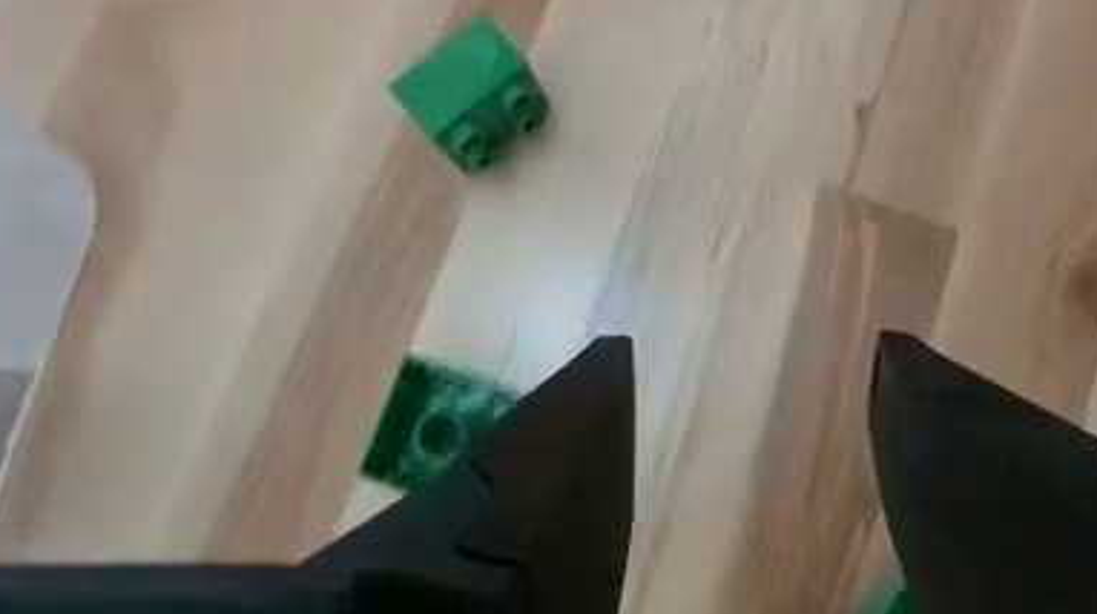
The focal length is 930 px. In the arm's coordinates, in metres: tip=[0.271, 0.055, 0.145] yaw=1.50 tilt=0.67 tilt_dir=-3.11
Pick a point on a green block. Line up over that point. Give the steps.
Green block: pixel (426, 423)
Going straight down, the gripper lands at: (745, 462)
Gap right in the picture ≈ -0.077 m
Gap up in the picture ≈ 0.008 m
Picture right, in the arm's axes = (cos(yaw), sin(yaw)) = (cos(1.50), sin(1.50)) = (0.071, 0.997)
Picture up, in the arm's axes = (-sin(yaw), cos(yaw)) = (-0.997, 0.071)
Move = gap right × picture right + gap up × picture up = -0.077 × (0.071, 0.997) + 0.008 × (-0.997, 0.071) = (-0.013, -0.076) m
Target = tip + move = (0.271, 0.055) + (-0.013, -0.076) = (0.258, -0.021) m
Length of the move = √((-0.013)² + (-0.076)²) = 0.077 m
Already lined up (within 0.02 m)? 0.077 ≥ 0.02, so no
